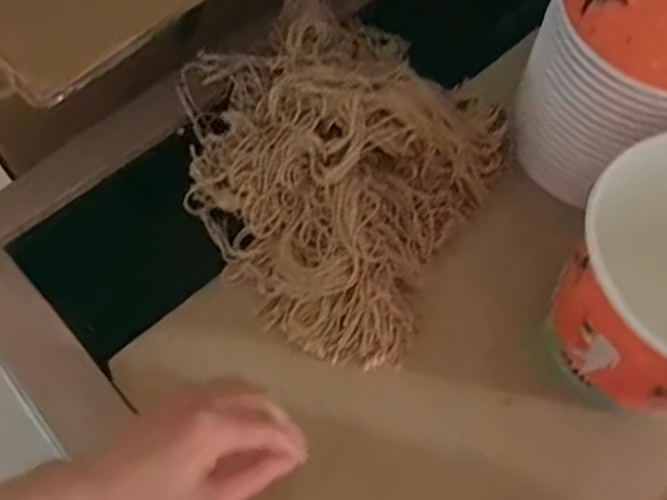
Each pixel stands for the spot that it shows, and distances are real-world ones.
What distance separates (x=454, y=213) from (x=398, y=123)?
8.6 cm

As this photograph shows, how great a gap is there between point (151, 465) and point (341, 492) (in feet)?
0.626

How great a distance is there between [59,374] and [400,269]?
32.9 cm

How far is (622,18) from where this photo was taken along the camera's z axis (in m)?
0.403

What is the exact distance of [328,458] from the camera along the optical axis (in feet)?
1.578

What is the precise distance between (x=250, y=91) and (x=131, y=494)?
34.6 centimetres

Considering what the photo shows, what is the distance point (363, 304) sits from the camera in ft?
1.515

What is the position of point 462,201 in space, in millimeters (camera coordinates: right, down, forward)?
(101, -38, 508)

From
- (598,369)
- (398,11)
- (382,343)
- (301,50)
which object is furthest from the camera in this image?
(398,11)

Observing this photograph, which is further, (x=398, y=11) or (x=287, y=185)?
(x=398, y=11)

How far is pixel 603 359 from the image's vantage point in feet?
1.322

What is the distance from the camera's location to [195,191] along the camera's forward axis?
0.529m

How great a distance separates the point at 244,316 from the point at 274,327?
2.4 cm

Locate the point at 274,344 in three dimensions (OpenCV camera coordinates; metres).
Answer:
(-0.045, 0.071, 0.482)

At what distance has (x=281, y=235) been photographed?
0.488 m

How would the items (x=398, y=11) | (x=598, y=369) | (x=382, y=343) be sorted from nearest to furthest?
(x=598, y=369) → (x=382, y=343) → (x=398, y=11)

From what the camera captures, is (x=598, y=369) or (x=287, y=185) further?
(x=287, y=185)

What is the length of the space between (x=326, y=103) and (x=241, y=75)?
12.1cm

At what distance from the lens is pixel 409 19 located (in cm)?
61.2

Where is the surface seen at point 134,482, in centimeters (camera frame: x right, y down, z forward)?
(-10.3, 12.0, 32.8)

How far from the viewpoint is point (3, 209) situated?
0.525 m

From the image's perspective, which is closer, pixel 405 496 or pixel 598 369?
pixel 598 369

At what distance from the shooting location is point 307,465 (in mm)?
479
